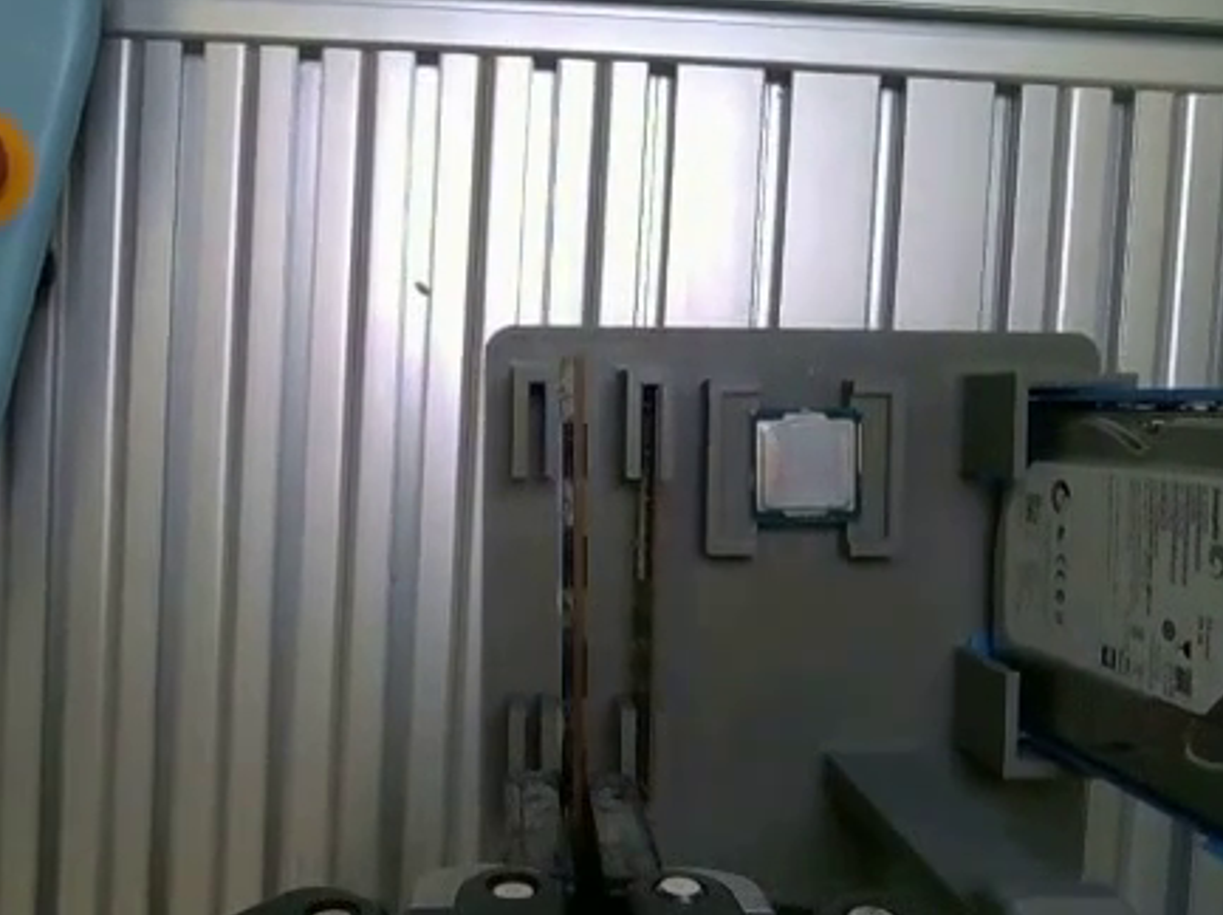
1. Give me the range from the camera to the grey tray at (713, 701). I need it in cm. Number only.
37.7
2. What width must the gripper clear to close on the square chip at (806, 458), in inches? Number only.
1.3
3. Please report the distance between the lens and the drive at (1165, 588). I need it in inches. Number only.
11.2
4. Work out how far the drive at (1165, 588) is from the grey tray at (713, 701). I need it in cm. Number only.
14.3
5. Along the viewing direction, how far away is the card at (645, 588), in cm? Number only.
37.2
